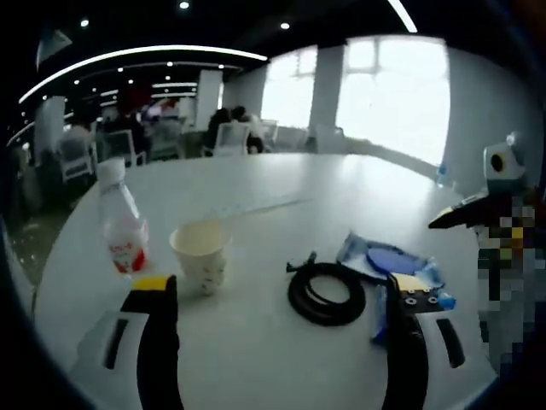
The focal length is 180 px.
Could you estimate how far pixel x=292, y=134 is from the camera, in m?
2.58
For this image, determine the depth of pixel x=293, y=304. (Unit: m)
0.20
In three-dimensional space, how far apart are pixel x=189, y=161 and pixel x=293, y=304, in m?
0.80
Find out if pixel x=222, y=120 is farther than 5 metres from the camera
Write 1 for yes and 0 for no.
0
